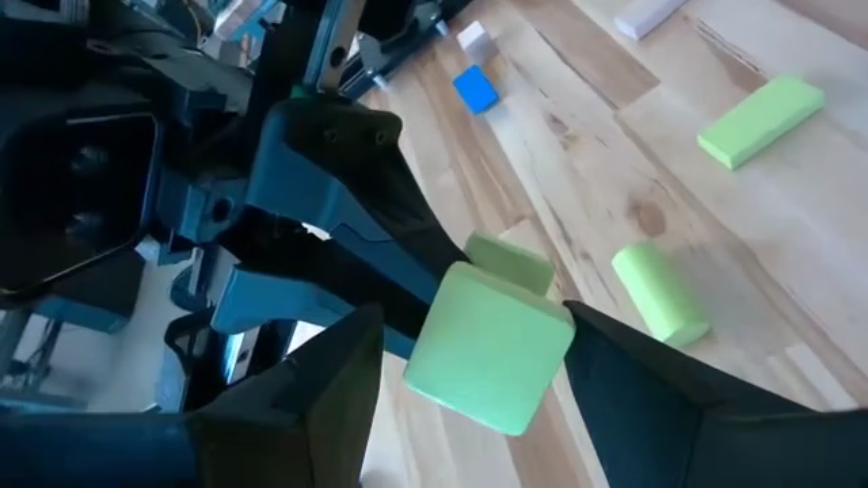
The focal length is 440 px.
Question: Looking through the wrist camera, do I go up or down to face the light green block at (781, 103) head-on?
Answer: The answer is up.

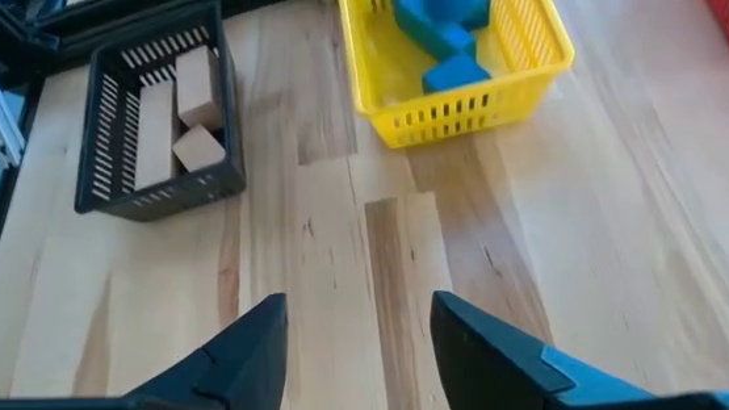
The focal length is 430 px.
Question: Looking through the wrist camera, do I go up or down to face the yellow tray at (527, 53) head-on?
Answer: The answer is up.

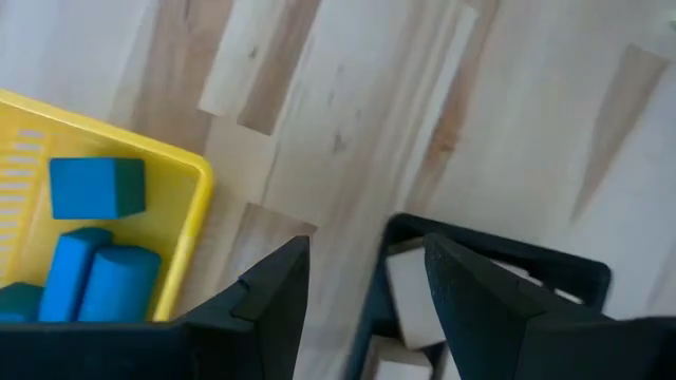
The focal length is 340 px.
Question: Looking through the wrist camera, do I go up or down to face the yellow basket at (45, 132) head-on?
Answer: The answer is up.

